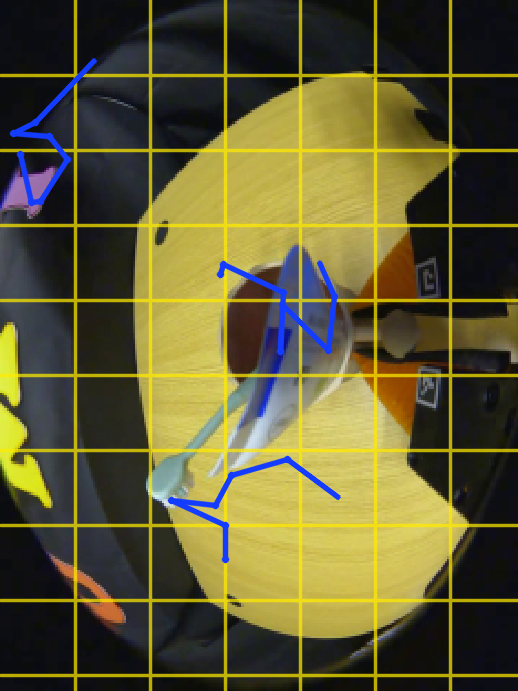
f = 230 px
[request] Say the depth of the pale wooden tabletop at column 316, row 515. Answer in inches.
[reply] 8.0
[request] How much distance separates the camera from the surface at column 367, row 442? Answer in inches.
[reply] 7.1
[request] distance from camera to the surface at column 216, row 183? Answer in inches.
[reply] 11.5
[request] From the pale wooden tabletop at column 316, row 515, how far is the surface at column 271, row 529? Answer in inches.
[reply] 3.3
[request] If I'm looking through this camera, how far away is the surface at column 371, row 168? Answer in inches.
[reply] 6.4
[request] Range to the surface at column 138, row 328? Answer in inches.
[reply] 14.1
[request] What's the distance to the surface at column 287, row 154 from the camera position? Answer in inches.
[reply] 8.9
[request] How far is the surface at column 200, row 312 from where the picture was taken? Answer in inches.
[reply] 11.5
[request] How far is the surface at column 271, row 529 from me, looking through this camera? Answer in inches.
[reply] 9.3
